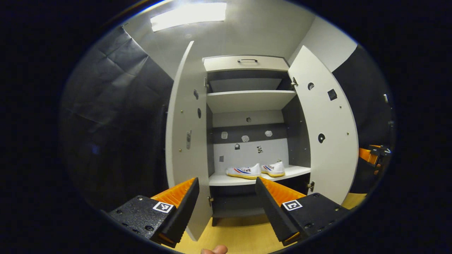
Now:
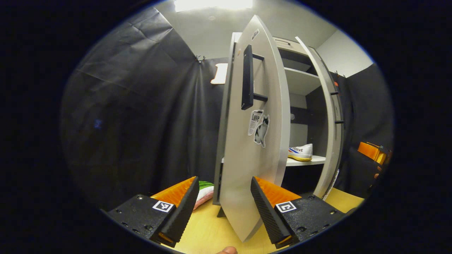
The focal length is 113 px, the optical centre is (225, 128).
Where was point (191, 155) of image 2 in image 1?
hidden
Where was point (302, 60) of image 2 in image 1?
[270, 76]
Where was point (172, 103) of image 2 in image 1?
[161, 134]
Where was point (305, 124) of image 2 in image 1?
[284, 138]
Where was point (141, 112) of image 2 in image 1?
[134, 146]
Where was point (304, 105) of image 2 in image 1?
[281, 119]
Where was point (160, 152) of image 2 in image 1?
[157, 179]
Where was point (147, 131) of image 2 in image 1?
[143, 162]
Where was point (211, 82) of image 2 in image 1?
hidden
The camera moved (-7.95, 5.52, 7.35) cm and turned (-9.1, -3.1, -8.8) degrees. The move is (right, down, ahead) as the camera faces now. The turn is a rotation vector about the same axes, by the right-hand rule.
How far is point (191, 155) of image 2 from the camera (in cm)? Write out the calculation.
Match in image 1: hidden, so can't triangulate
Depth ≈ 104.9 cm
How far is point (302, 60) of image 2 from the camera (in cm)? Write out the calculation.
Match in image 1: (270, 76)
Lens distortion: too large to triangulate
Depth ≈ 41.4 cm
